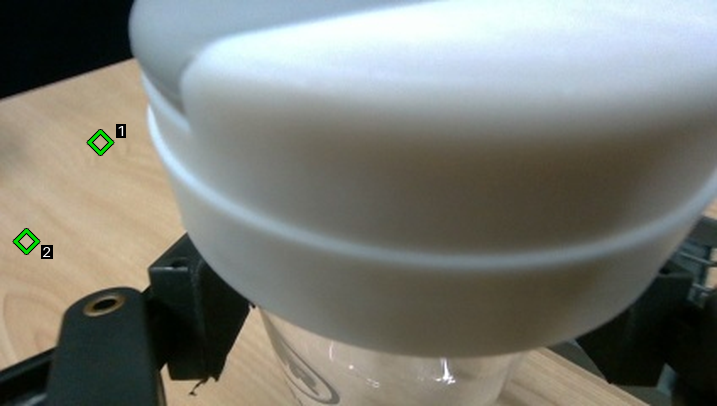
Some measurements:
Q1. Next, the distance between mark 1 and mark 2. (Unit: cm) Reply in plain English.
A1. From mark 1 to mark 2 it is 11.9 centimetres.

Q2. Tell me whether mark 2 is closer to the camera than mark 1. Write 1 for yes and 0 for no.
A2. 1

